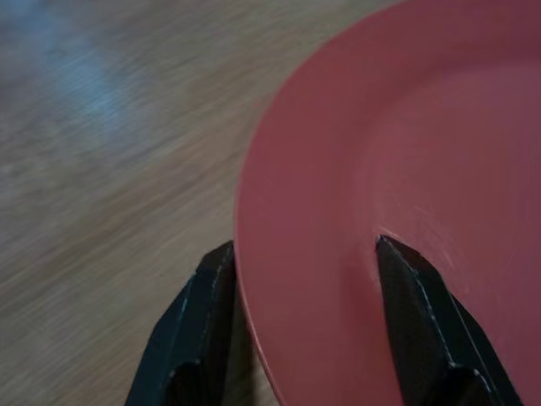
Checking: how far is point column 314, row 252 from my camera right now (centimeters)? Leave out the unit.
10.5
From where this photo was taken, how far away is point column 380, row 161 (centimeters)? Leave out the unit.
12.9
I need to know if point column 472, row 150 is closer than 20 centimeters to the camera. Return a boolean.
True
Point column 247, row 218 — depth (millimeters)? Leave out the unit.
100
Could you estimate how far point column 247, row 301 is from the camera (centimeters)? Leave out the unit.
8.7
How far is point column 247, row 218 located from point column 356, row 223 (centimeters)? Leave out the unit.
3.8
